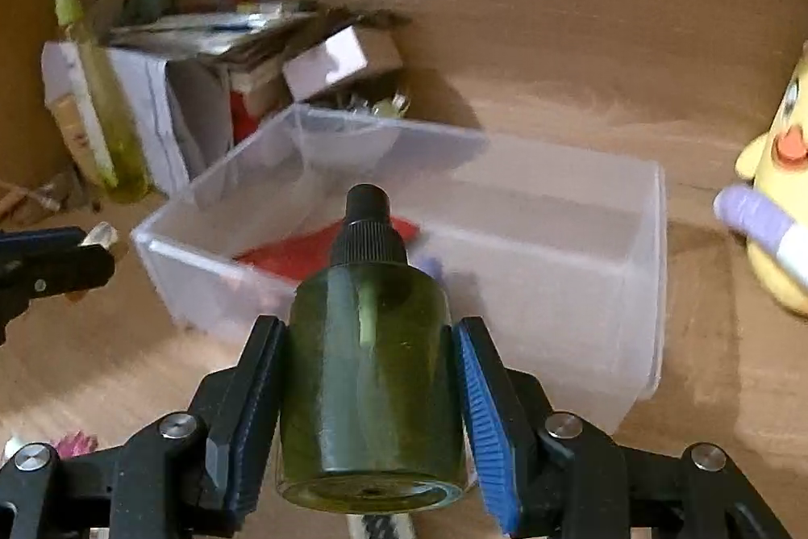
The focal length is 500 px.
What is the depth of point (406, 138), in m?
0.327
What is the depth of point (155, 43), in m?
0.367
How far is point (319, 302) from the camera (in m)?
0.111
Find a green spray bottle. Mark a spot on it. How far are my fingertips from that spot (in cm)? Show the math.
Where the fingertips would meet: pixel (369, 346), depth ≈ 12.9 cm
Green spray bottle: pixel (369, 360), depth ≈ 9.7 cm
Ahead = object depth - fingertip depth = 9.7 - 12.9 = -3.2 cm
Right of the fingertips ≈ 0.0 cm
Down from the fingertips ≈ -0.6 cm
Distance = sqrt(ahead^2 + right^2 + down^2) = sqrt((-3.2)^2 + 0.0^2 + (-0.6)^2) = 3.3 cm
